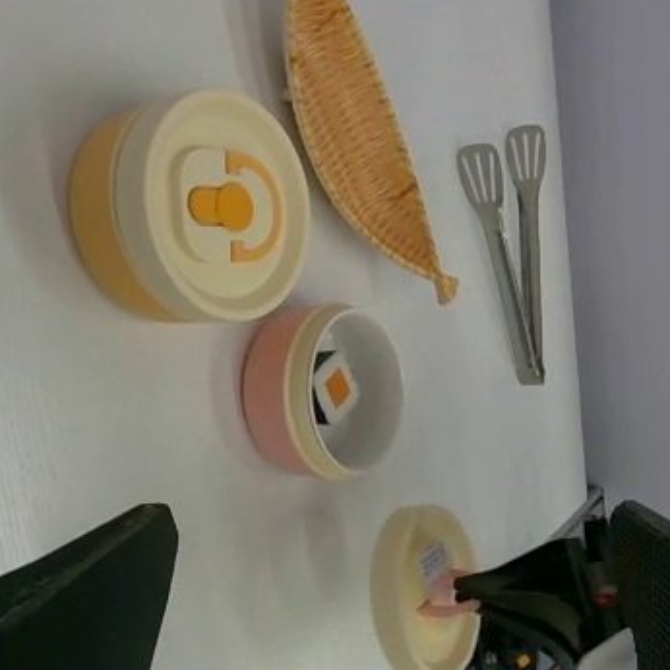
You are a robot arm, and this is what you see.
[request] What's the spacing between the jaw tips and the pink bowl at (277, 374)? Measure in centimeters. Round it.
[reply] The pink bowl at (277, 374) is 32 centimeters away.
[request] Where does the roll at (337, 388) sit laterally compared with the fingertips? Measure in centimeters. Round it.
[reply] It's 3 centimeters left.
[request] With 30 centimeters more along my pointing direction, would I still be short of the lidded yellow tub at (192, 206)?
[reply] no
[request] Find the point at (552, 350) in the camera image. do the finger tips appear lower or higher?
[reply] In the camera image, the finger tips appear lower than the point at (552, 350).
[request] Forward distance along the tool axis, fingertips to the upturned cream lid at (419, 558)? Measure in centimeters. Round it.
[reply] The upturned cream lid at (419, 558) is 16 centimeters ahead.
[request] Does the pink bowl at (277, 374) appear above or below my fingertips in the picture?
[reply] In the picture, the pink bowl at (277, 374) is above the fingertips.
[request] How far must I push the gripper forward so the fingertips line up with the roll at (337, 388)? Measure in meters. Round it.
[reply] Around 0.26 meters forward.
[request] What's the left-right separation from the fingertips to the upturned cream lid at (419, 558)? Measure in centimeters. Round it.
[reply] It comes to 2 centimeters right.
